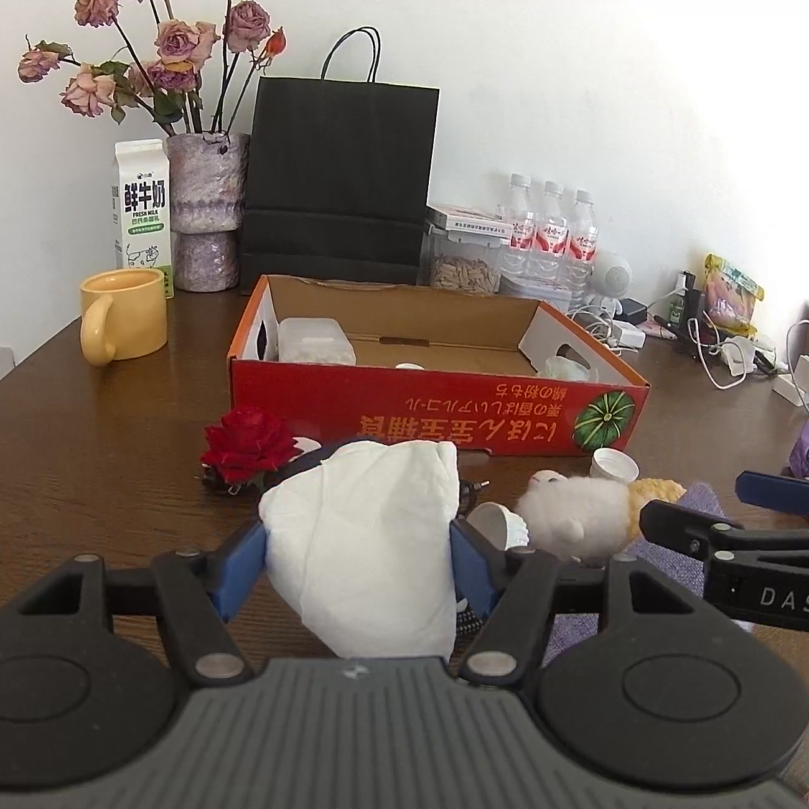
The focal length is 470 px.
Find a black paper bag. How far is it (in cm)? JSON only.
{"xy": [340, 155], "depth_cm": 55.9}
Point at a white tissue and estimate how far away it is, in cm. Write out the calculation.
Pixel: (358, 529)
Edge pixels: (268, 547), (449, 549)
Apparent size = sqrt((449 - 268)^2 + (549 - 547)^2) = 181 px
True size ≈ 5.4 cm
Depth = focal length * true size / apparent size = 470 * 5.4 / 181 = 14.0 cm
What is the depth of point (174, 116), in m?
0.507
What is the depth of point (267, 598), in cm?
21.7
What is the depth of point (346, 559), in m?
0.134
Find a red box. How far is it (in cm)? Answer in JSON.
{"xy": [478, 394], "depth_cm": 31.2}
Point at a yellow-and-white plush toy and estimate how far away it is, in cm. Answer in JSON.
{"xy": [575, 518], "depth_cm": 22.6}
